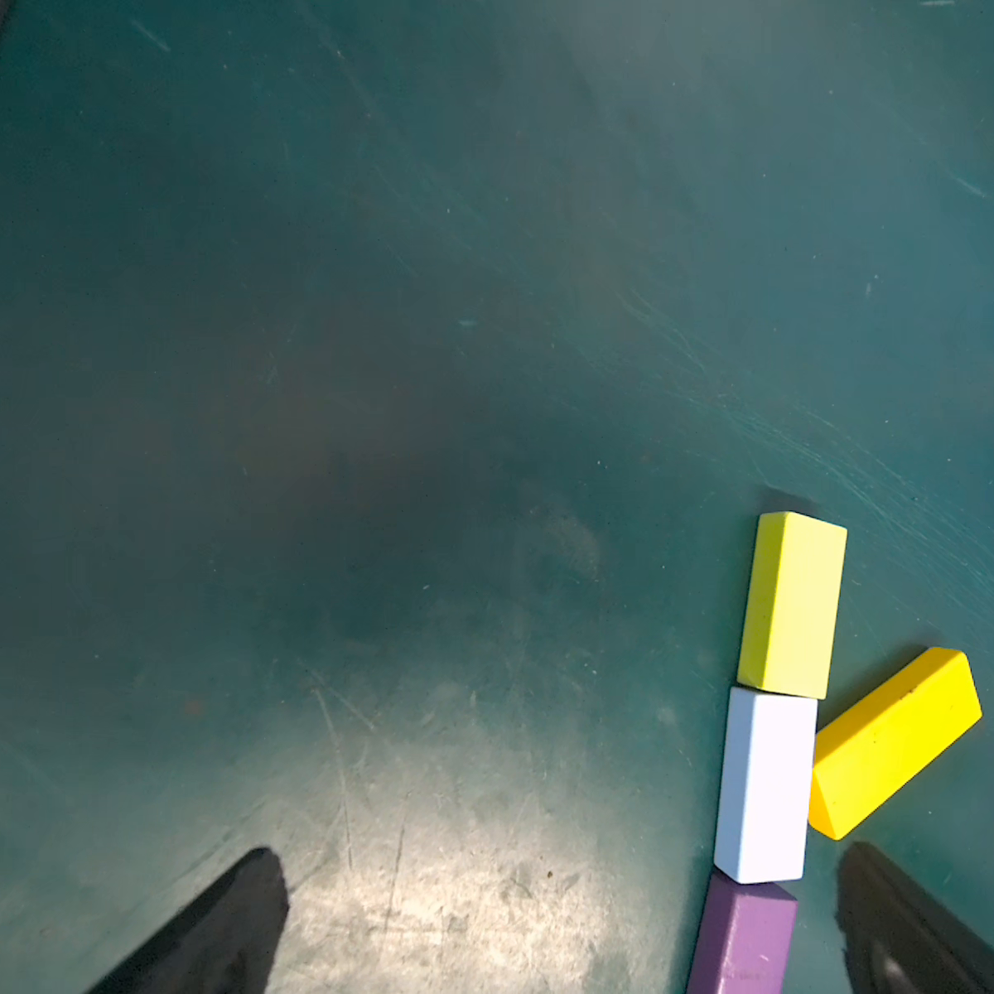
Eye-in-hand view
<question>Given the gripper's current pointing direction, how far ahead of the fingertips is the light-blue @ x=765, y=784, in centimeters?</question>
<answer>About 7.1 centimeters</answer>
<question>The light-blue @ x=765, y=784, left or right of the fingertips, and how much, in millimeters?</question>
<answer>70 millimeters right</answer>
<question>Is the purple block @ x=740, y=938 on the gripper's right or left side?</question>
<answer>Right</answer>
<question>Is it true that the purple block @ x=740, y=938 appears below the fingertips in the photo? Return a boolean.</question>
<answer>True</answer>
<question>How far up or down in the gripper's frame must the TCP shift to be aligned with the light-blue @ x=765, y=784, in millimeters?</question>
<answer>71 millimeters down</answer>
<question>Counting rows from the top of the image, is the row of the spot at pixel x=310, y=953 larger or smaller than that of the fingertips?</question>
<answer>Larger</answer>
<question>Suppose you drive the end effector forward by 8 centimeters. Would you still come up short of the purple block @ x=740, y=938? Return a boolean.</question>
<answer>False</answer>
